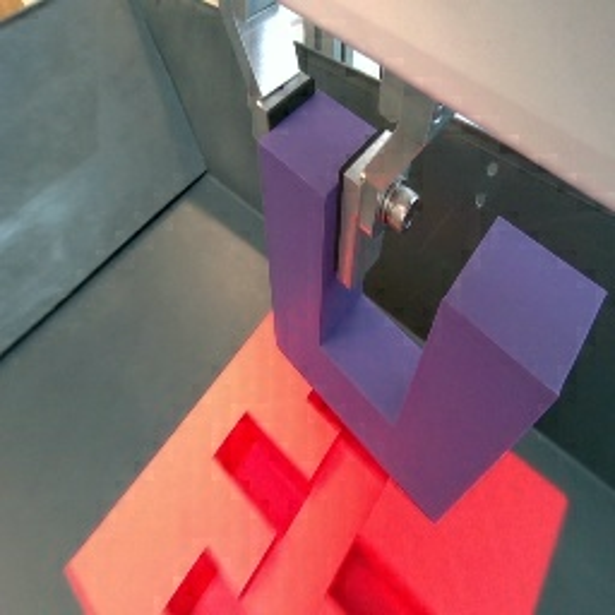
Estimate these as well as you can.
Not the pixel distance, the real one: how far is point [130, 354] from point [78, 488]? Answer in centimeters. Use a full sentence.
The 3D distance between point [130, 354] and point [78, 488] comes to 10.0cm.

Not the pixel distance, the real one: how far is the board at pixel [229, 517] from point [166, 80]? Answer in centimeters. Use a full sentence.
The 3D distance between the board at pixel [229, 517] and point [166, 80] comes to 40.6cm.

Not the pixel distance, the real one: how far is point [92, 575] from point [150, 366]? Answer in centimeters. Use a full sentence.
The 3D distance between point [92, 575] and point [150, 366] comes to 15.5cm.

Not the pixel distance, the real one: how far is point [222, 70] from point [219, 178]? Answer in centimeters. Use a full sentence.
The 3D distance between point [222, 70] and point [219, 178] comes to 11.4cm.

